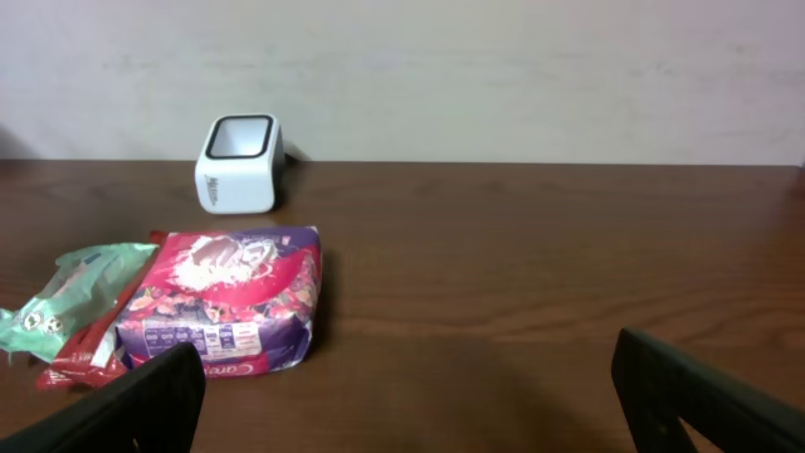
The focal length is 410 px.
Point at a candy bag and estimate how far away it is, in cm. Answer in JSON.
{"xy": [228, 293], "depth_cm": 27.5}
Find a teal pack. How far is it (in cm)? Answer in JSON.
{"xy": [96, 271], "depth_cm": 32.3}
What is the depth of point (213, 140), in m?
0.48
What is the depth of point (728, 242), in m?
0.42
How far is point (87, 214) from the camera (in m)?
0.49
